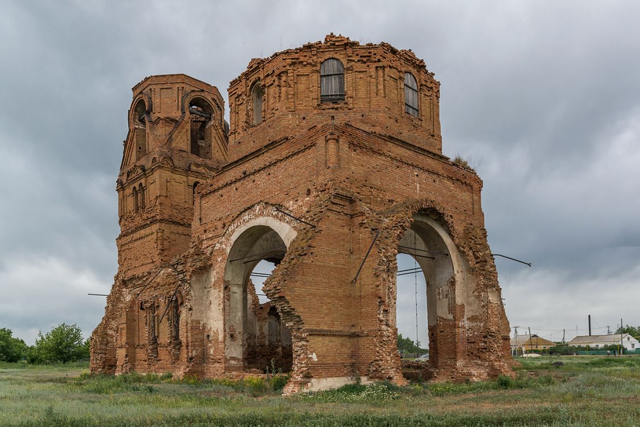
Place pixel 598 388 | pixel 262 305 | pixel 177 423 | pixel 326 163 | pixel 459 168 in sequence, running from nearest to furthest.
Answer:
1. pixel 177 423
2. pixel 598 388
3. pixel 326 163
4. pixel 459 168
5. pixel 262 305

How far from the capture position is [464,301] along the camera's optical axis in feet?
57.1

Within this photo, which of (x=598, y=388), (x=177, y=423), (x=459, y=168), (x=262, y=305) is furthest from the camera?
(x=262, y=305)

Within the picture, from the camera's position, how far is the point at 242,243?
17984mm

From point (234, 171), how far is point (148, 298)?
23.3ft

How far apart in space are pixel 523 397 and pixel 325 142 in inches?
299

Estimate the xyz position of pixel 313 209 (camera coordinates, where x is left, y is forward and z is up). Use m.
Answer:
(0.17, 14.70, 0.11)

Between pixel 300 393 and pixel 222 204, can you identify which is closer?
pixel 300 393

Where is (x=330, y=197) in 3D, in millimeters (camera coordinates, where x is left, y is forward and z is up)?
(-269, 14445, 390)

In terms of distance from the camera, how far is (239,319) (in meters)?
18.1

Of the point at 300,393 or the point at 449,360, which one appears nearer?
the point at 300,393

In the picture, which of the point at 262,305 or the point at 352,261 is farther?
the point at 262,305

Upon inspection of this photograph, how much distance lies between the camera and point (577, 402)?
10.2m

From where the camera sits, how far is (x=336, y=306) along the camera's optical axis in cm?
1430

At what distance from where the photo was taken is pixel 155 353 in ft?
74.5

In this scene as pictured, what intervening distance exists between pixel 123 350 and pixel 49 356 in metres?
23.1

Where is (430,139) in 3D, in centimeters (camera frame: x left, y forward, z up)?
(-362, 1895, 241)

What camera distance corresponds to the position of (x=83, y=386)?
17391 mm

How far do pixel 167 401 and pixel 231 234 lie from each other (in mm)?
6818

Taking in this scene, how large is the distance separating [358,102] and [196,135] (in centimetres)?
1553

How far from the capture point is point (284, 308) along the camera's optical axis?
1359 cm

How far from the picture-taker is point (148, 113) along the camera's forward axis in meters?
29.2

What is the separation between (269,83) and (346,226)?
6.09 m
